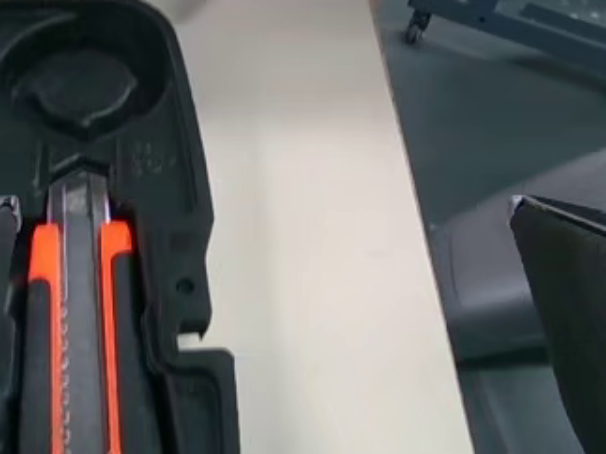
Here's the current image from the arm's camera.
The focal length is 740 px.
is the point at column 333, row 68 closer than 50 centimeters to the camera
yes
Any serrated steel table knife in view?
no
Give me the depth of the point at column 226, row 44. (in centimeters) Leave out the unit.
28.0
